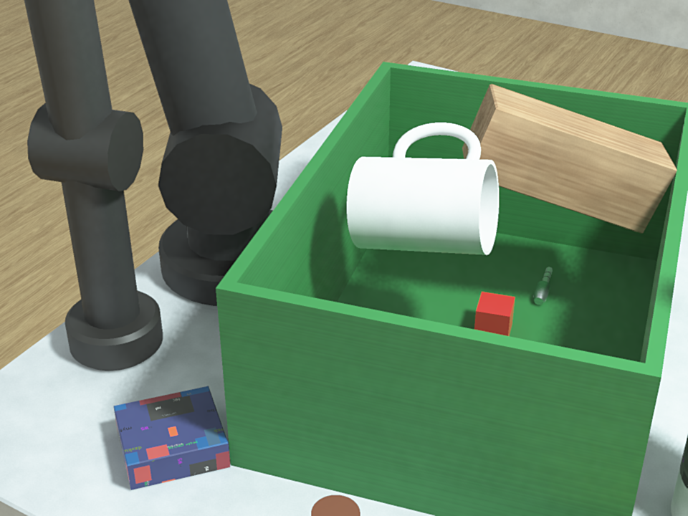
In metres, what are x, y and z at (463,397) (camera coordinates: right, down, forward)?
(0.080, 0.094, 0.730)

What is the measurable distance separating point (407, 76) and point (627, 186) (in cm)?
26.2

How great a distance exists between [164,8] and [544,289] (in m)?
0.426

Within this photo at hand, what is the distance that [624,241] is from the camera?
107.1cm

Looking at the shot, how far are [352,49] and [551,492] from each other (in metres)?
2.532

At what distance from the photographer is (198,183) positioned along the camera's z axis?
949 mm

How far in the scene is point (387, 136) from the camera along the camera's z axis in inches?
42.78

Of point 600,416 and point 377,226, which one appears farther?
point 377,226

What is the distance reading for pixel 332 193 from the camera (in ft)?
3.082

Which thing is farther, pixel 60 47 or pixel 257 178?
pixel 257 178

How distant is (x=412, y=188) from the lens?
0.836m

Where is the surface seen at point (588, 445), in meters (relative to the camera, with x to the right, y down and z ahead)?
(0.162, 0.124, 0.717)

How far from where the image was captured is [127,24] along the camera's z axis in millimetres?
3326

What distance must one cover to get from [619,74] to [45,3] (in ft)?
8.147

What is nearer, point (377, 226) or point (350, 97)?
point (377, 226)

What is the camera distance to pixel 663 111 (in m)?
0.986

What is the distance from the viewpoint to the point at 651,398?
680mm

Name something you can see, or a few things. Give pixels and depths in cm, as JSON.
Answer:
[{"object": "block", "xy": [494, 313], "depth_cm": 95.0}, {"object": "box", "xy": [171, 437], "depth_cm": 83.1}]
